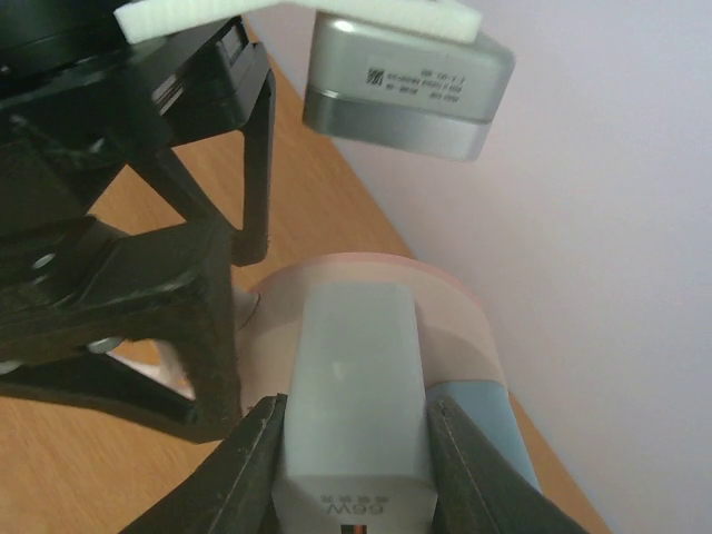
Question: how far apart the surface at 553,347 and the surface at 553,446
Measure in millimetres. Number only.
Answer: 157

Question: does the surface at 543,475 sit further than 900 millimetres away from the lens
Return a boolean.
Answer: False

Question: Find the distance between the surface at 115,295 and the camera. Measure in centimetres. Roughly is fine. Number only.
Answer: 7

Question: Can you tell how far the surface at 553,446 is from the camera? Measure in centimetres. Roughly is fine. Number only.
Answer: 58

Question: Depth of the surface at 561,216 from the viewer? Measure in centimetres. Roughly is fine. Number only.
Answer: 46

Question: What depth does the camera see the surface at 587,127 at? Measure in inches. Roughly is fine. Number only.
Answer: 16

